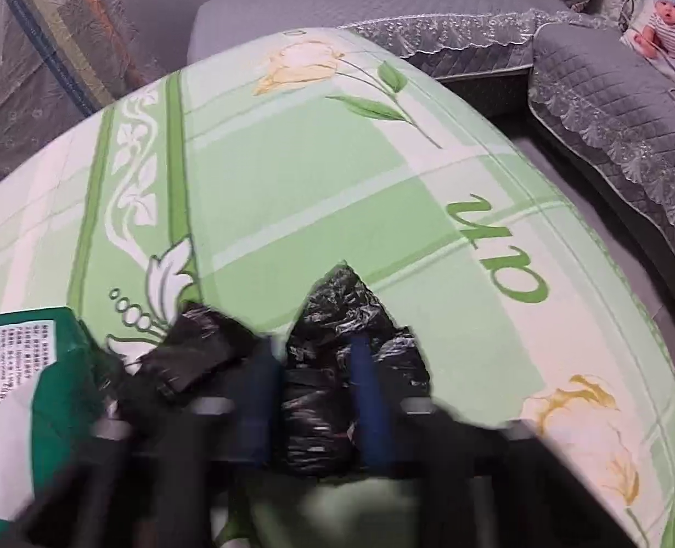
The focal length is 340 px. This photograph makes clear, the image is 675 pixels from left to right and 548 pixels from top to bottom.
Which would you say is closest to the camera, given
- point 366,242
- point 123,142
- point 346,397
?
point 346,397

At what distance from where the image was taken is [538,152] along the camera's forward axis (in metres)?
0.930

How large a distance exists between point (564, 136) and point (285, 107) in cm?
88.1

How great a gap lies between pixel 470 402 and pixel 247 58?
0.338 meters

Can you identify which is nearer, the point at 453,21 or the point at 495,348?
the point at 495,348

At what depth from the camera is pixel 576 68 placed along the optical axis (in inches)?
22.48

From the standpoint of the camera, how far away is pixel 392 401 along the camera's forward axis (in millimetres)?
85

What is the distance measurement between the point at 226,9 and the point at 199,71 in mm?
956

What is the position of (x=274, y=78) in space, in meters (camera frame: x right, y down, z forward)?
(-0.051, -0.164, 0.245)

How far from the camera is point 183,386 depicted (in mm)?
101

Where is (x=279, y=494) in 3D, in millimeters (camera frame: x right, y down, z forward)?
(-21, 84, 107)

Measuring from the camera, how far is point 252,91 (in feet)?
0.785

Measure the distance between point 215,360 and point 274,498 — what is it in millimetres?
59

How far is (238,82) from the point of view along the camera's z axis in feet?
0.831

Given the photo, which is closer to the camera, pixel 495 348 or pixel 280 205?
pixel 495 348

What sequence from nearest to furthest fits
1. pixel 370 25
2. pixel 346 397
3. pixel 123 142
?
pixel 346 397 < pixel 123 142 < pixel 370 25

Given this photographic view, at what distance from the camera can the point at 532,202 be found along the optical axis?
0.157 meters

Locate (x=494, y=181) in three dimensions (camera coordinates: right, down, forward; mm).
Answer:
(86, -49, 164)

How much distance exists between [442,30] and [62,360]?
2.945ft

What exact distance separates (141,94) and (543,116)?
986mm

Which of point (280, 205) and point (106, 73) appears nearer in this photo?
point (280, 205)

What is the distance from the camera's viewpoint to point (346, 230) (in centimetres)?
16.0

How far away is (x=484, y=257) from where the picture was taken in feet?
0.465
